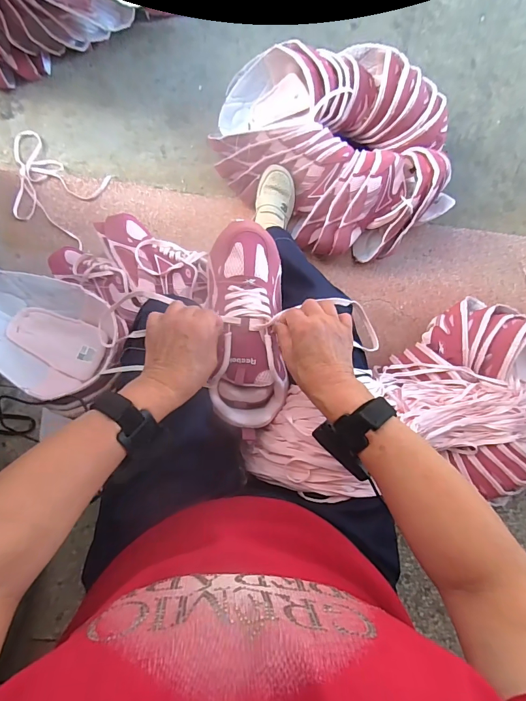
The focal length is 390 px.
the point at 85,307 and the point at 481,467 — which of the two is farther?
the point at 481,467

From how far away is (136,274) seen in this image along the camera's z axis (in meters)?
0.646

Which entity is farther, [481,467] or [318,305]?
[481,467]

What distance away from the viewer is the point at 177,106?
1.014m

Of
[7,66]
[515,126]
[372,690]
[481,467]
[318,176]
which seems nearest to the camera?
[372,690]

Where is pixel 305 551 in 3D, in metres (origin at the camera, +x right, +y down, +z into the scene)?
(0.037, 0.174, 0.335)

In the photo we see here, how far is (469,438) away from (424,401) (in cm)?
13.2

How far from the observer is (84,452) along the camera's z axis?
31.2 centimetres

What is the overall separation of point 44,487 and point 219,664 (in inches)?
7.13

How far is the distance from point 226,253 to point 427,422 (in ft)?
1.544

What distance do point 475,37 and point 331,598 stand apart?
5.228ft

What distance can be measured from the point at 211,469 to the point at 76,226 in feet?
2.327

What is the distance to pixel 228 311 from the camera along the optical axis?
464 millimetres

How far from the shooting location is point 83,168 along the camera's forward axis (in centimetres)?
95.4

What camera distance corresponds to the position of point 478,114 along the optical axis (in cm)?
111.7

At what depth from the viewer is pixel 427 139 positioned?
919 millimetres

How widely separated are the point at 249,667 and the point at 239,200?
909 millimetres

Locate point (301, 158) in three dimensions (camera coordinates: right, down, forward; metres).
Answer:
(0.085, -0.420, 0.847)

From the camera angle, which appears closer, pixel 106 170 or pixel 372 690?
pixel 372 690

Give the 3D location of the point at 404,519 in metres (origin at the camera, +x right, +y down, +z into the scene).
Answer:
(0.119, 0.142, 0.326)

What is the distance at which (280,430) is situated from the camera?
0.469m

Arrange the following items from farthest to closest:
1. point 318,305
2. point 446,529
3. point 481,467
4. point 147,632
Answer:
point 481,467 > point 318,305 > point 446,529 > point 147,632

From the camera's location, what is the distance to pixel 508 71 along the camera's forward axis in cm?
119.3
